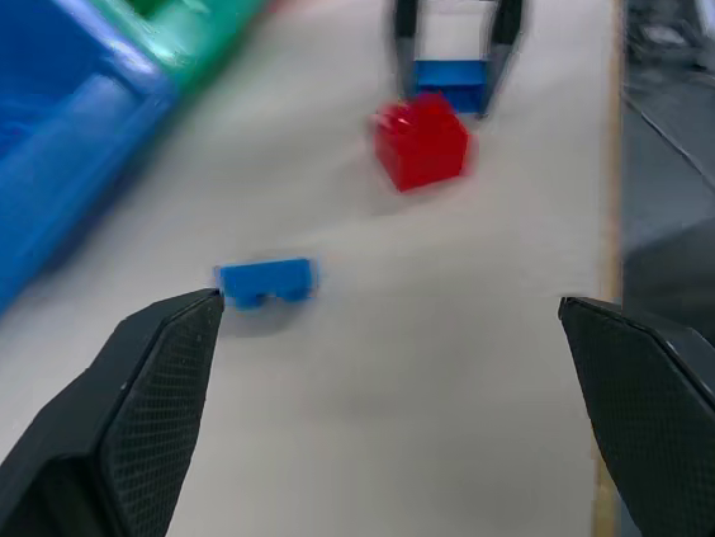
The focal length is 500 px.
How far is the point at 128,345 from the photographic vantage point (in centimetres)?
7.1

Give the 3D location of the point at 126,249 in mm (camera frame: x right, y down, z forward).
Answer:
(-94, -8, 203)

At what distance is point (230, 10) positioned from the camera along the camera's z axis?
0.816 ft

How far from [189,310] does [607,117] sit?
22.8cm

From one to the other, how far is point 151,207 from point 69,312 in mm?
57

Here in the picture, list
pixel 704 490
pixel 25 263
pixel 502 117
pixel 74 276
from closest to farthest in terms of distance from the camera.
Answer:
pixel 704 490
pixel 25 263
pixel 74 276
pixel 502 117

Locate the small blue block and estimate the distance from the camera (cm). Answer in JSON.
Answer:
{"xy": [266, 279], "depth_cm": 16.9}

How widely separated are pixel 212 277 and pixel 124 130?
6.5 cm

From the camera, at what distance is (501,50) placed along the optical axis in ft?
0.752

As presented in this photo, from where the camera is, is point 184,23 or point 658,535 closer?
point 658,535

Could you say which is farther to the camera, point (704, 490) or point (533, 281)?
point (533, 281)

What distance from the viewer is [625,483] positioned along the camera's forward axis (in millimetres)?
77

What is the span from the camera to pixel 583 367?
0.307 feet

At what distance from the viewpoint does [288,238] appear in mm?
202

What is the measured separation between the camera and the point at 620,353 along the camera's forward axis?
0.265 feet

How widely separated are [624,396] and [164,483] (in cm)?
7.1

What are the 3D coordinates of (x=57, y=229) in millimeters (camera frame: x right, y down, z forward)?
(-101, -13, 166)

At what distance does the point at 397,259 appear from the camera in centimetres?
19.2
